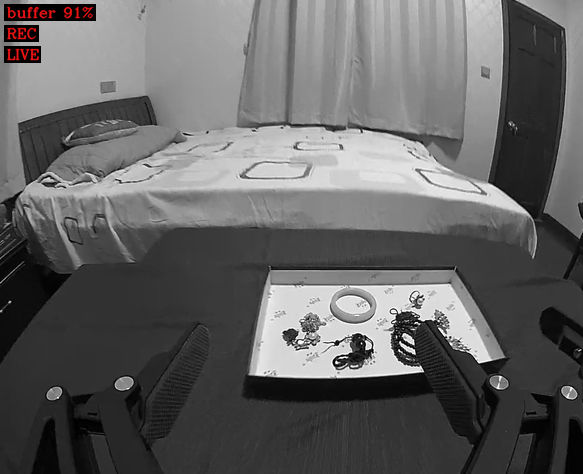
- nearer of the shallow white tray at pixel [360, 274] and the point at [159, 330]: point at [159, 330]
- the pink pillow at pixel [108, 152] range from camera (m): 1.071
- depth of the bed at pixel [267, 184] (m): 0.741
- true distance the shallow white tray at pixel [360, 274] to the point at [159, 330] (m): 0.328
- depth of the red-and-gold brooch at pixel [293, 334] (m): 0.357
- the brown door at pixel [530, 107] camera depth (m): 1.529
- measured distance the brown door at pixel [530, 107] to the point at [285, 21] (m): 2.100
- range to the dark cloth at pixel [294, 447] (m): 0.223
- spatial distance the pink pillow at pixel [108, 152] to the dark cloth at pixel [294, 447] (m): 1.357
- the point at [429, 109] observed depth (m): 1.693
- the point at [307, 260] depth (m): 0.558
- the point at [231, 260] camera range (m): 0.542
